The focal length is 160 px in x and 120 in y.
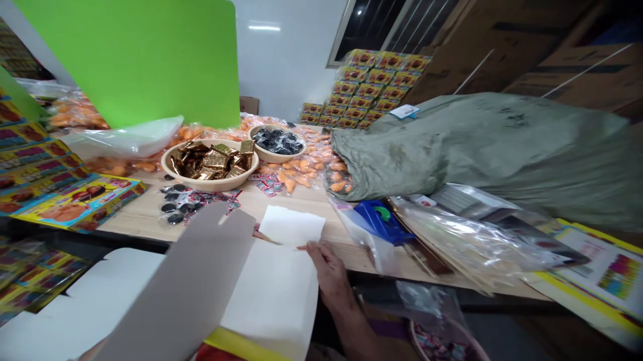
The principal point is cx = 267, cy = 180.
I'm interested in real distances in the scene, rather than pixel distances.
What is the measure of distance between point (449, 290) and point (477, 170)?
540 mm

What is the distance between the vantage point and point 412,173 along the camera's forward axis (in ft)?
1.529

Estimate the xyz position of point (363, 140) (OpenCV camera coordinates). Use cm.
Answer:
(46.5, -25.5, 76.3)

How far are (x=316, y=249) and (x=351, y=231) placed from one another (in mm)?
189

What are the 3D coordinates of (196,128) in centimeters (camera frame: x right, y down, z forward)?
(-29.9, -28.7, 65.3)

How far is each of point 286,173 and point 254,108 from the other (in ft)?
5.528

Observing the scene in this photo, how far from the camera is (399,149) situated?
0.571 m

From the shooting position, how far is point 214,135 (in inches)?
26.00

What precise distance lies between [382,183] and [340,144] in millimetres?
398

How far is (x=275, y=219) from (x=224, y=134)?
1.812ft

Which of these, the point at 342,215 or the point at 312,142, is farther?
the point at 312,142

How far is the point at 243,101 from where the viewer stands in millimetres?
1801

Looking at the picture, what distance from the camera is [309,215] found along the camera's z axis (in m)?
0.328

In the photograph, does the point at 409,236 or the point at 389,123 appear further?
the point at 389,123

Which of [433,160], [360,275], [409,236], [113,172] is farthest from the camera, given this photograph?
[360,275]

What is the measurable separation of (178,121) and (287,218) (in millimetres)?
648

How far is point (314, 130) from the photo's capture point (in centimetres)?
107.1

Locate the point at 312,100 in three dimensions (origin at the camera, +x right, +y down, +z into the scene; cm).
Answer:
(49.6, -117.1, 173.8)

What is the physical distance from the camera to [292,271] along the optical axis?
0.998 feet

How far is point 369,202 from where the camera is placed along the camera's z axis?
0.461 meters

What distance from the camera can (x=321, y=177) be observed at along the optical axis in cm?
62.2

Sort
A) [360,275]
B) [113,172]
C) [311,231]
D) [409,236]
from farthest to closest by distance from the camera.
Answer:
[360,275]
[113,172]
[409,236]
[311,231]

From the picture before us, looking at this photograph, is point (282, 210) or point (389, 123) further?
point (389, 123)
